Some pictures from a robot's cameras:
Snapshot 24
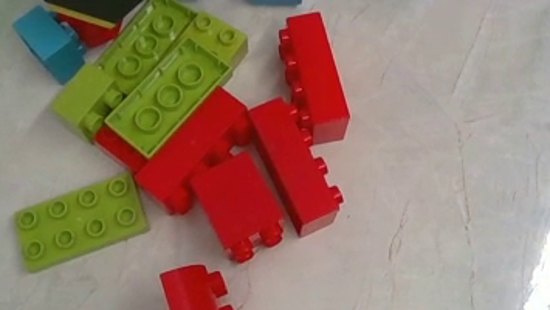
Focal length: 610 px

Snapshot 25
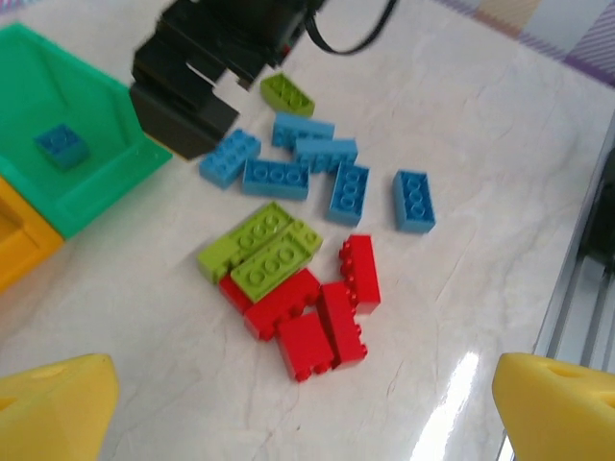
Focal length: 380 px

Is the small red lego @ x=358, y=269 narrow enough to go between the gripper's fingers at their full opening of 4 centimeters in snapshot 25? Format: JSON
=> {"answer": true}
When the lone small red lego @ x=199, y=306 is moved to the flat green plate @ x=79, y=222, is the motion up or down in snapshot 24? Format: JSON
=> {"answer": "up"}
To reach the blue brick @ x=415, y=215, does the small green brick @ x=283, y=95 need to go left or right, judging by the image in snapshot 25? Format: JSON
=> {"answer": "right"}
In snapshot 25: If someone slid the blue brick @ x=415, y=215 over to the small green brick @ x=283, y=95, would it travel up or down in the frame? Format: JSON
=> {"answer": "up"}
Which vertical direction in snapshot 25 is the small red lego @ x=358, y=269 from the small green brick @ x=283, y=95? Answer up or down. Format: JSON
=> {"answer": "down"}
